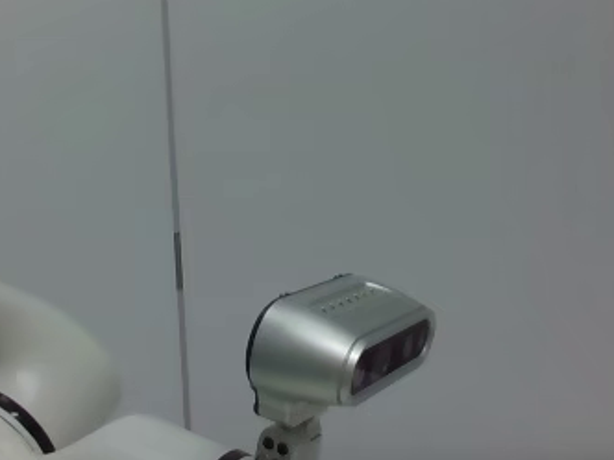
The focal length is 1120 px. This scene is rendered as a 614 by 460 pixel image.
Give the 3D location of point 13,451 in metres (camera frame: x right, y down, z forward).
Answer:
(-0.116, 0.088, 0.449)

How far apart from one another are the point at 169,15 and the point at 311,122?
0.439 feet

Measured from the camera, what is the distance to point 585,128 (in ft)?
2.93

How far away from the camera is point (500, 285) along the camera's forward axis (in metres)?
0.89

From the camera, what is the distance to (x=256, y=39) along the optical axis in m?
0.83

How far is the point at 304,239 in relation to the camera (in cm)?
85.1

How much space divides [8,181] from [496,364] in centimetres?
39.9

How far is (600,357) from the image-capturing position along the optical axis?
908 mm

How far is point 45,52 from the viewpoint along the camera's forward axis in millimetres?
796

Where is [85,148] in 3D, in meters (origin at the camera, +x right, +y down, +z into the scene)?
(-0.161, -0.059, 0.808)

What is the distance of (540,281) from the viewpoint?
89.4 centimetres

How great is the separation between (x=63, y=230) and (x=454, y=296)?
0.30 meters

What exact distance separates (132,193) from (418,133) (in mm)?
225

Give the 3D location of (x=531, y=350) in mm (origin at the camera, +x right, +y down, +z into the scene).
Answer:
(176, 94, 897)

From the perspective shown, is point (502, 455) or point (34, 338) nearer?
point (34, 338)

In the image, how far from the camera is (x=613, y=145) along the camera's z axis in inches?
35.34

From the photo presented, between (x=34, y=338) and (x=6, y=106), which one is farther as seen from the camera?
(x=6, y=106)

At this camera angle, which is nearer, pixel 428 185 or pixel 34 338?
pixel 34 338

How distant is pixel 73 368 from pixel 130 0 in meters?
0.41

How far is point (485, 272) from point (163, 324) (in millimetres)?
253

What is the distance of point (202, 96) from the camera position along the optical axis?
32.47 inches
